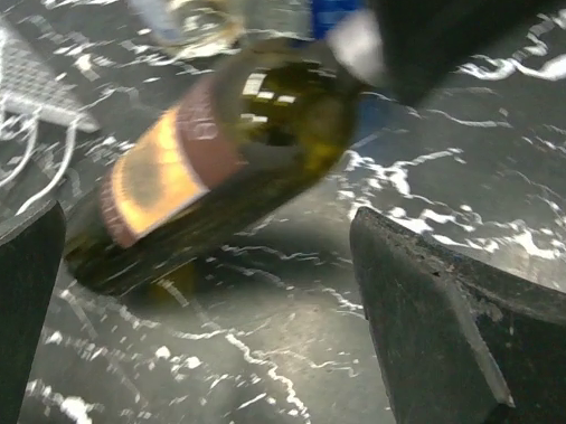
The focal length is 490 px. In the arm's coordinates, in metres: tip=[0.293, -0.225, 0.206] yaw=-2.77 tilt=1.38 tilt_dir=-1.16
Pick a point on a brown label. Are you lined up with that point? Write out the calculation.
Brown label: pixel (182, 160)
Going straight down, the gripper lands at: (278, 325)
Gap right in the image ≈ -0.023 m
Gap up in the image ≈ 0.049 m
Image right, in the arm's axes = (cos(yaw), sin(yaw)) = (cos(-2.77), sin(-2.77)) = (-0.932, -0.363)
Image up, in the arm's axes = (-sin(yaw), cos(yaw)) = (0.363, -0.932)
Move = gap right × image right + gap up × image up = -0.023 × (-0.932, -0.363) + 0.049 × (0.363, -0.932) = (0.039, -0.037) m
New position = tip + move = (0.293, -0.225) + (0.039, -0.037) = (0.332, -0.262) m
Length of the move = √(0.039² + (-0.037)²) = 0.054 m
Lined up (within 0.02 m)? 0.054 ≥ 0.02, so no
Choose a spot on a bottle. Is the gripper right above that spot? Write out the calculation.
Bottle: pixel (242, 147)
Going straight down, the gripper lands at: (278, 325)
Gap right in the image ≈ 0.006 m, ignoring height (the point only appears left of the landing spot because of the viewpoint)
Gap up in the image ≈ 0.046 m
Image right, in the arm's axes = (cos(yaw), sin(yaw)) = (cos(-2.77), sin(-2.77)) = (-0.932, -0.363)
Image up, in the arm's axes = (-sin(yaw), cos(yaw)) = (0.363, -0.932)
Move = gap right × image right + gap up × image up = 0.006 × (-0.932, -0.363) + 0.046 × (0.363, -0.932) = (0.011, -0.045) m
New position = tip + move = (0.293, -0.225) + (0.011, -0.045) = (0.304, -0.270) m
Length of the move = √(0.011² + (-0.045)²) = 0.046 m
Lined up (within 0.02 m)? 0.046 ≥ 0.02, so no
